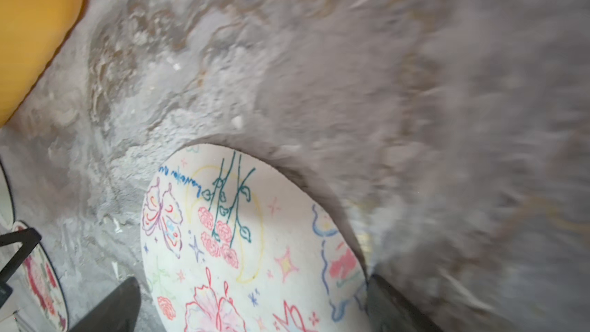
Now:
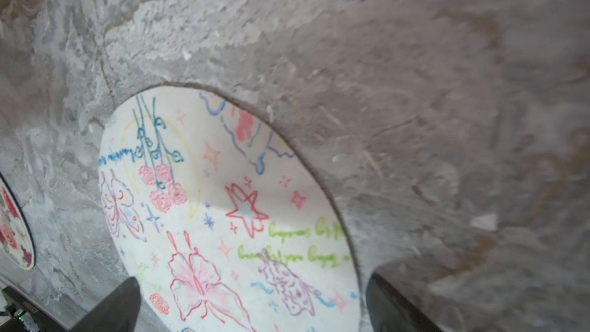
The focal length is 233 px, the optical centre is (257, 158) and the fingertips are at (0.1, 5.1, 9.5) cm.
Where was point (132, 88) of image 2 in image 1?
[129, 196]
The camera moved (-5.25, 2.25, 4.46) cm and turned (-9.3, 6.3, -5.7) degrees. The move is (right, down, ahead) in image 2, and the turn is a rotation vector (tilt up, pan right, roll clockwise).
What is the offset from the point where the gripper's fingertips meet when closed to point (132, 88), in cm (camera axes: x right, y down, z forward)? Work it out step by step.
In image 1: (129, 196)
Lens distortion: small, but non-square pixels can throw off triangulation
Depth by eye ~ 12.3 cm
Right of the camera ~ -6.6 cm
Down from the camera ~ -3.4 cm
From the fingertips = (right, down, depth) - fingertips = (-6.6, -3.4, 12.3) - (0.1, 5.1, 9.5) = (-6.7, -8.5, 2.8) cm
Is that point where the fingertips would close? no
